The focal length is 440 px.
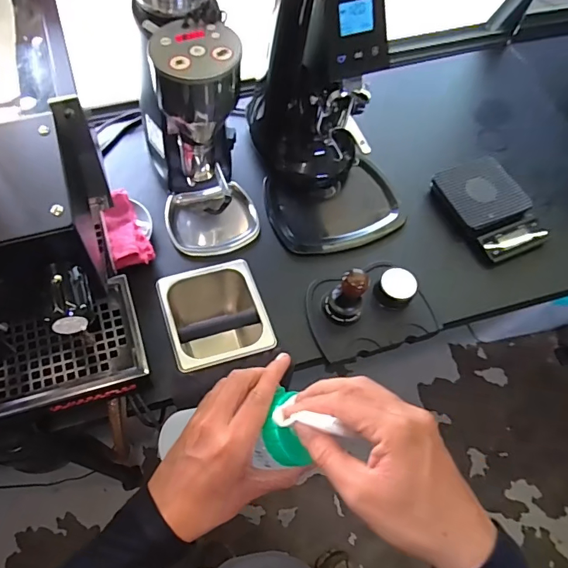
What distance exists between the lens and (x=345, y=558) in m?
1.320

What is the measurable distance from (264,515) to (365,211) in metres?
1.002

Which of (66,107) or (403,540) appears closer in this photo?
(403,540)

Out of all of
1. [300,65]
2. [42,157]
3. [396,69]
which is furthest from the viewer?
[396,69]

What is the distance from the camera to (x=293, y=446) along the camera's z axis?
0.338m

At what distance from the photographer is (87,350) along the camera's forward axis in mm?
565

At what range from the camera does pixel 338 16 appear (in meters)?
0.640

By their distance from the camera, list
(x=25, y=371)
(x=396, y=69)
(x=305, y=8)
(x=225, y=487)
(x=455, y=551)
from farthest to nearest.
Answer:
(x=396, y=69) > (x=305, y=8) > (x=25, y=371) > (x=225, y=487) > (x=455, y=551)

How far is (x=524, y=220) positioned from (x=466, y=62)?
1.656 feet

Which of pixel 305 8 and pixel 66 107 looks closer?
pixel 66 107

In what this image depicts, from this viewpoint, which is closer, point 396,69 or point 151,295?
point 151,295

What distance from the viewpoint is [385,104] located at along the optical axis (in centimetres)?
108.6

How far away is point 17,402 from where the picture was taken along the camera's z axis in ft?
1.718

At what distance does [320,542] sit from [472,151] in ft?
3.888

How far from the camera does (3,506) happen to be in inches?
49.21

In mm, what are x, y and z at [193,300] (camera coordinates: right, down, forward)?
(-167, 32, 781)

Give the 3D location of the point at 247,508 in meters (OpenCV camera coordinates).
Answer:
(-0.124, 0.739, 1.368)

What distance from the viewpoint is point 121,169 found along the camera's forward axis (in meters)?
0.860

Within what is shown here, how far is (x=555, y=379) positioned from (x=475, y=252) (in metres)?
1.180

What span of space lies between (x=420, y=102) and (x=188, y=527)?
1.042 meters

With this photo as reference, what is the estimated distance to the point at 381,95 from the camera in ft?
3.611

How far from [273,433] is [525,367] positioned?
5.571 feet

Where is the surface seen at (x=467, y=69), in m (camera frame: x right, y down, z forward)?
(0.419, -0.493, 1.170)
